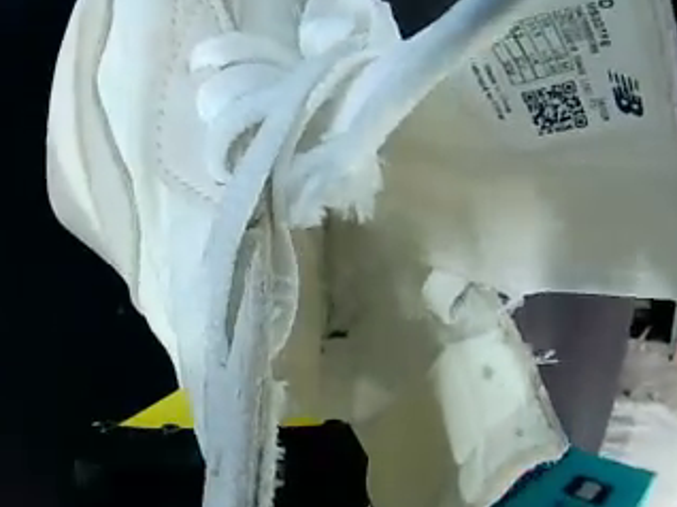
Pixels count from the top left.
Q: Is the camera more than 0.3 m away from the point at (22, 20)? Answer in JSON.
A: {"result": false}
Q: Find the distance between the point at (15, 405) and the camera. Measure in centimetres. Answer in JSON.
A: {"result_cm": 12.9}
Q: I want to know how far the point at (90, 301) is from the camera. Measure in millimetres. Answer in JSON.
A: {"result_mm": 145}
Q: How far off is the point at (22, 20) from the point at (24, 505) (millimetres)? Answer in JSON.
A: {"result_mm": 196}
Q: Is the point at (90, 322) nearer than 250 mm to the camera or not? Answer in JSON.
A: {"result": true}
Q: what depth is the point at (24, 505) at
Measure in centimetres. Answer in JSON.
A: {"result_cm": 13.1}
